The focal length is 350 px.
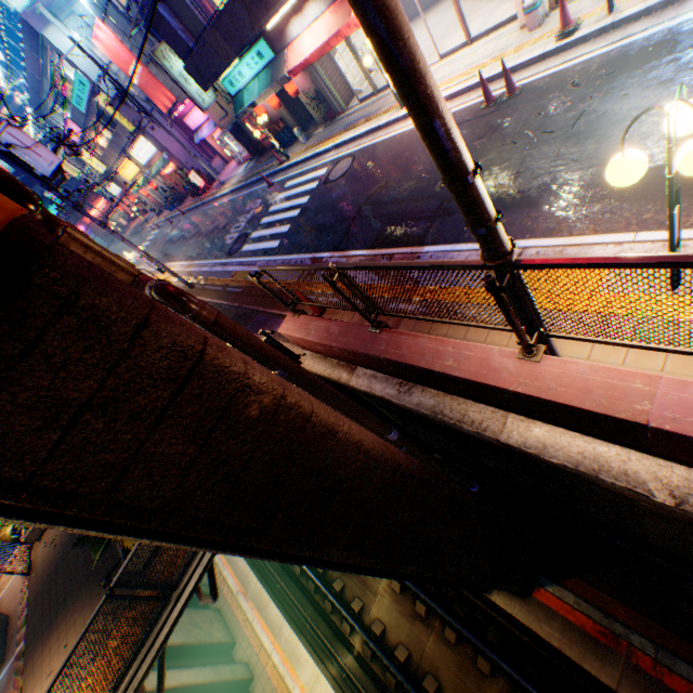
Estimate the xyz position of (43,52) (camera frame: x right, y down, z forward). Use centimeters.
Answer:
(-1954, -1898, 2238)

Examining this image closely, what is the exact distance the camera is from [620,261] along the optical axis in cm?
232

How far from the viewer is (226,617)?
13.2 meters

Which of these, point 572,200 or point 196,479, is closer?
point 196,479

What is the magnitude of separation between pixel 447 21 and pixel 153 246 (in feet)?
95.8

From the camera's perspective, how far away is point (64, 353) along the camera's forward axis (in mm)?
1950

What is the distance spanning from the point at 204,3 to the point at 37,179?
32.4 feet

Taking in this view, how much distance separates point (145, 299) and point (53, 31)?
102 feet

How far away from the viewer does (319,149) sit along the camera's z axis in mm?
15180

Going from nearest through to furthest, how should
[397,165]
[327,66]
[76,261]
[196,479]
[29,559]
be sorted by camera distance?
[76,261] → [196,479] → [397,165] → [29,559] → [327,66]

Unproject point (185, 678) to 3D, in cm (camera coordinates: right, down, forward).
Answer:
(-459, 947, 988)

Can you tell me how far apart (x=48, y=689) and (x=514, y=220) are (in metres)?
11.0

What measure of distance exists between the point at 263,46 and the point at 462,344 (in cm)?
1620

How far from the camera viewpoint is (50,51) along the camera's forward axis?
22000 millimetres

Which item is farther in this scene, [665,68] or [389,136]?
[389,136]

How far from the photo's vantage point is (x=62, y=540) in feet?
35.0

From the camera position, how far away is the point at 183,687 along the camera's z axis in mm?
9695

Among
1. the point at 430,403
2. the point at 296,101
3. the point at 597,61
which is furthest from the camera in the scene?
the point at 296,101

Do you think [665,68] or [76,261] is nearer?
[76,261]

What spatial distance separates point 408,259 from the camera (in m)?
7.78

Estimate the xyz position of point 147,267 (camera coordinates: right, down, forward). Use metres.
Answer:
(-16.15, -6.38, 28.16)

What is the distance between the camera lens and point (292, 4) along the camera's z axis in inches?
474

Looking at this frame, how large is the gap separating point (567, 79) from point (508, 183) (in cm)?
297
